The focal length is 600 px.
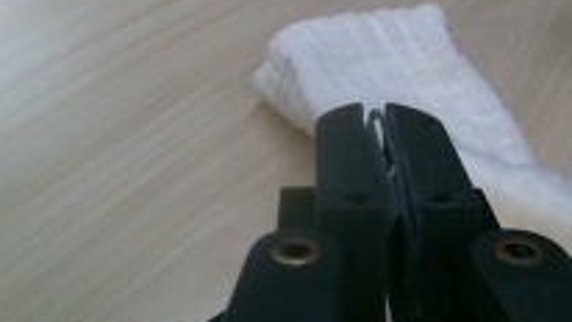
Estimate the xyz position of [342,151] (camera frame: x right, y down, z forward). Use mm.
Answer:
(9, -2, 91)

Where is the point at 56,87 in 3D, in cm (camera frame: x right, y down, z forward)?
(-9.5, -3.1, 25.5)

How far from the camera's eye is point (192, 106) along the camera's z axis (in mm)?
254

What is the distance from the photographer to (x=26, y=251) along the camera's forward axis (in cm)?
20.9

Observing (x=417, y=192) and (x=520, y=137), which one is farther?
(x=520, y=137)

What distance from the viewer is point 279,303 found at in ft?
0.210

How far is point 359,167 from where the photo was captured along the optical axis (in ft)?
0.283

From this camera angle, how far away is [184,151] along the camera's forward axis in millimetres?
240

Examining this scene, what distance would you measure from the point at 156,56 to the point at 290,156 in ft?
0.262

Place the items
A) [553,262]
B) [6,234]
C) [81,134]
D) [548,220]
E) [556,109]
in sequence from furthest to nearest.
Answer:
1. [556,109]
2. [81,134]
3. [6,234]
4. [548,220]
5. [553,262]

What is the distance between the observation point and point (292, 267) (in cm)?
6.9

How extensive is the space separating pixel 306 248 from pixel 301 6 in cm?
24.6

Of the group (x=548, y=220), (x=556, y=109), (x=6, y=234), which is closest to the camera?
(x=548, y=220)

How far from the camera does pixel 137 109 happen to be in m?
0.251

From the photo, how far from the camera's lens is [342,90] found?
229 millimetres

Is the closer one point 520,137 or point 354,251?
point 354,251

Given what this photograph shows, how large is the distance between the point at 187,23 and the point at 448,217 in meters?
0.234

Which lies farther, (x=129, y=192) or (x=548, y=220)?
(x=129, y=192)

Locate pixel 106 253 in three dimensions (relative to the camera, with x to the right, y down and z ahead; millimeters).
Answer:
(-60, 31, 211)

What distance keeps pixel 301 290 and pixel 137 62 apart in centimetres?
22.0

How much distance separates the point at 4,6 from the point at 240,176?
5.73 inches

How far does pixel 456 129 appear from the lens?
216 millimetres
